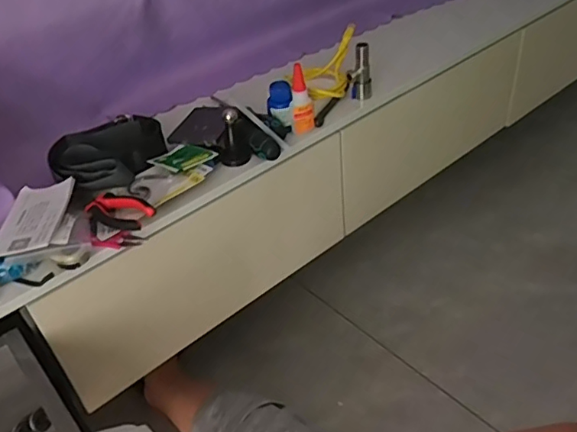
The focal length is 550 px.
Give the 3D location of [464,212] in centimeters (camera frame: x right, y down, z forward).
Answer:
(42.8, -0.8, 133.7)

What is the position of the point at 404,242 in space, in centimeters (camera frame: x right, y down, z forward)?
(27.1, 6.2, 128.0)

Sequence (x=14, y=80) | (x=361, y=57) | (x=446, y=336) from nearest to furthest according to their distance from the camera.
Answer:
(x=14, y=80)
(x=361, y=57)
(x=446, y=336)

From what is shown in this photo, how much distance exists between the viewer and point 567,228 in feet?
4.067

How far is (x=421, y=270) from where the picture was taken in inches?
47.48

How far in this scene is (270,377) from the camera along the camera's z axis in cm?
100.7

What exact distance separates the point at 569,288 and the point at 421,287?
0.299 m

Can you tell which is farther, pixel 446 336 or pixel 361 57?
pixel 446 336

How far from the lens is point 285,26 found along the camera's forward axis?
3.341 feet

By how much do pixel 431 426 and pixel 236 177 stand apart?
0.549m

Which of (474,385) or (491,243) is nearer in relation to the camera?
(474,385)

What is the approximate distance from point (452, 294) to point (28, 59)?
879 millimetres

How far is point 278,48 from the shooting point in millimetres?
1041

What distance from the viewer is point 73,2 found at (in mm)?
728

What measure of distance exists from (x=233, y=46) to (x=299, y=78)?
0.877 feet

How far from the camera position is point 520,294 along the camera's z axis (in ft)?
3.710

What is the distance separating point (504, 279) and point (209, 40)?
0.774 meters

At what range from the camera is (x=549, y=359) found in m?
1.015

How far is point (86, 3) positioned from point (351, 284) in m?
0.750

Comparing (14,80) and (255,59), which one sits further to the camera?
(255,59)

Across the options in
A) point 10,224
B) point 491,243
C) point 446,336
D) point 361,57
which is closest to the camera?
point 10,224

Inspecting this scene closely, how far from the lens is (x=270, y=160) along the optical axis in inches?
29.50

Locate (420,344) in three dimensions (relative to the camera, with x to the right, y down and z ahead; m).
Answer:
(0.254, 0.247, 1.053)
